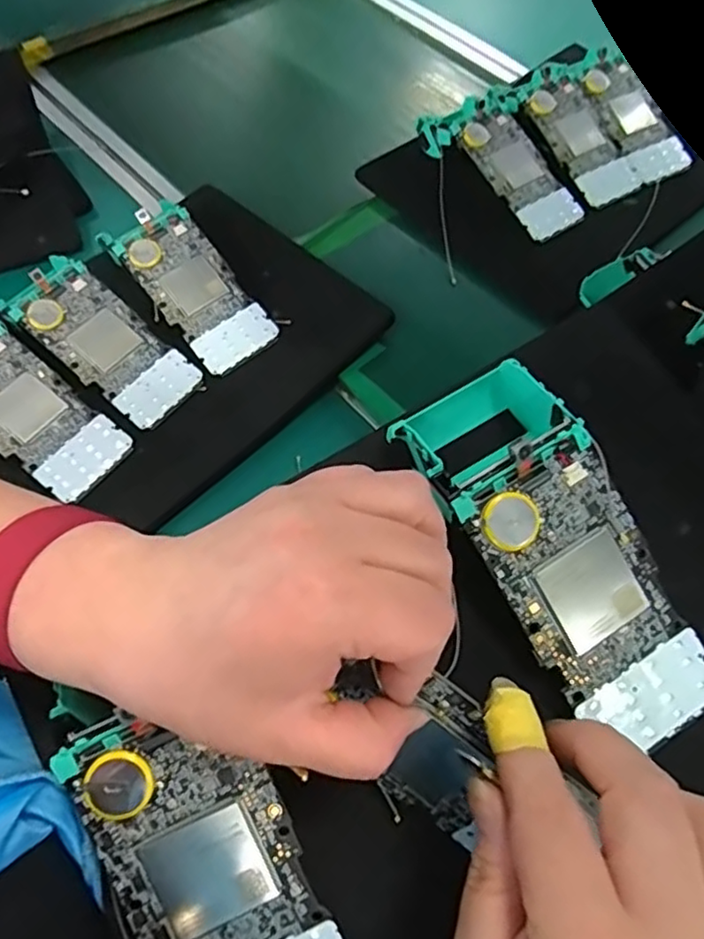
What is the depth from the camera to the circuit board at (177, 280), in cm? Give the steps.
Opposite edges: (136, 214), (249, 358)
True size across the line of sight: about 14.8 cm
Size in the image = sqrt((249 - 136)^2 + (358 - 214)^2) = 183 px
Focal length: about 640 px
Distance from the camera = focal length * true size / size in the image = 640 * 14.8 / 183 = 51.8 cm
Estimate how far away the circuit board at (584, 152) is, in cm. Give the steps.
Opposite edges: (543, 88), (618, 200)
True size across the line of sight: about 12.9 cm
Size in the image = sqrt((618 - 543)^2 + (200 - 88)^2) = 135 px
Distance from the camera = focal length * true size / size in the image = 640 * 12.9 / 135 = 61.2 cm
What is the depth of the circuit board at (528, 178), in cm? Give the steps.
Opposite edges: (474, 119), (560, 234)
True size across the line of sight: about 13.3 cm
Size in the image = sqrt((560 - 474)^2 + (234 - 119)^2) = 144 px
Distance from the camera = focal length * true size / size in the image = 640 * 13.3 / 144 = 59.1 cm
